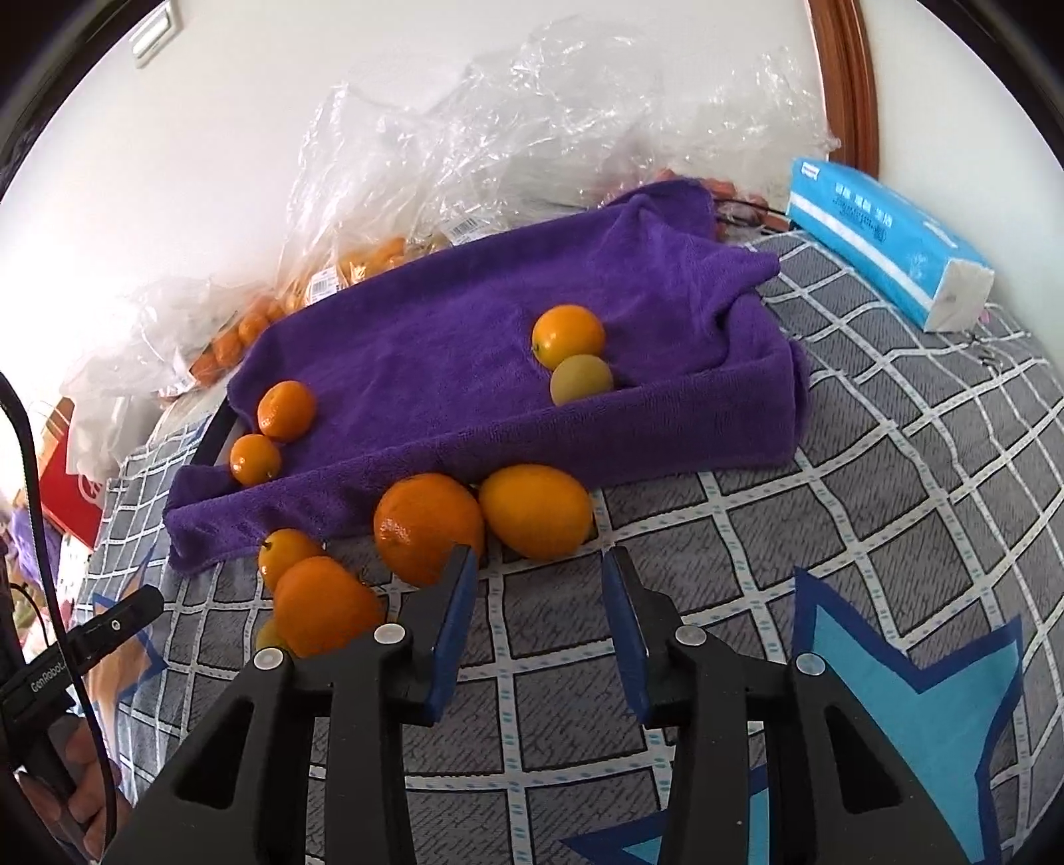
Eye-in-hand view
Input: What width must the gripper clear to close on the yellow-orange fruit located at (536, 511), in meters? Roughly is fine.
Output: Roughly 0.04 meters.
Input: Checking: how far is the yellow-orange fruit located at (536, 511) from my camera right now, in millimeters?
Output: About 129 millimeters.
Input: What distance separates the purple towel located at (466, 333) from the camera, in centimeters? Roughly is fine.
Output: 25 centimeters from the camera.
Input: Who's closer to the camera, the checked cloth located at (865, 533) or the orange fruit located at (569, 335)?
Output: The nearer one is the checked cloth.
